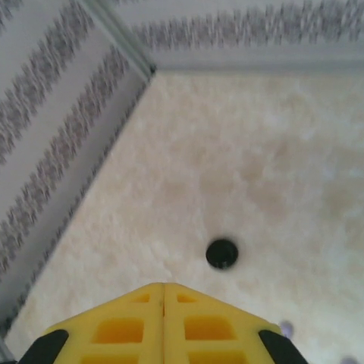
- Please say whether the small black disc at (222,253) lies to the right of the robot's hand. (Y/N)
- Y
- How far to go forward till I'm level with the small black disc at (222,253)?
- 27.9 centimeters
